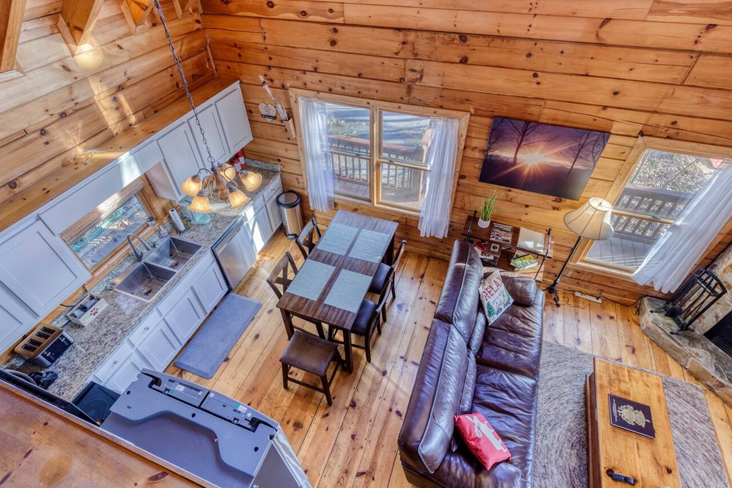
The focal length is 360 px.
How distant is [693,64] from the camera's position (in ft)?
8.20

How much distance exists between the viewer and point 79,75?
8.62 ft

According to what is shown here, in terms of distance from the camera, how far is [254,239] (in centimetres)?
426

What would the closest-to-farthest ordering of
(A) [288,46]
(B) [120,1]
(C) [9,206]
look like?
(C) [9,206]
(B) [120,1]
(A) [288,46]

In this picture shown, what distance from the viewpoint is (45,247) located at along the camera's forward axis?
234cm

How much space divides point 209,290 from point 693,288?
15.3 feet

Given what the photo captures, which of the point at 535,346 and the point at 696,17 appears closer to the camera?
the point at 696,17

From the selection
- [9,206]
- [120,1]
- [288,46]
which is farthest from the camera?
[288,46]

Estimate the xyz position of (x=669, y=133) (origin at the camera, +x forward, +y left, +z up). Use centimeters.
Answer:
(281, -231, 84)

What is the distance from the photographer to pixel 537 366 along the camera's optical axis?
9.93 feet

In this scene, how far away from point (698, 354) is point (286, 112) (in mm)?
4572

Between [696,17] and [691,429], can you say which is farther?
[691,429]

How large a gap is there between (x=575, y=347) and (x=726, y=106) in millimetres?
2298

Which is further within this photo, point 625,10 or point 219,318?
point 219,318

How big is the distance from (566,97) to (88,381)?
4165 mm

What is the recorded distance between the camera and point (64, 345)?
264 cm

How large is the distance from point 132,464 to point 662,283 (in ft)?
14.1

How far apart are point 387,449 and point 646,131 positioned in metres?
3.24

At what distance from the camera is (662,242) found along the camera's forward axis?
3398 millimetres

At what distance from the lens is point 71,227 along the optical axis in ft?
9.28

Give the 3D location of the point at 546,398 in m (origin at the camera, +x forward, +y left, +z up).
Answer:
(3.32, -1.61, -1.37)

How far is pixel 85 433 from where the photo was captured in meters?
0.98

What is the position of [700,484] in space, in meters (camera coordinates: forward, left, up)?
(2.83, -2.50, -1.80)
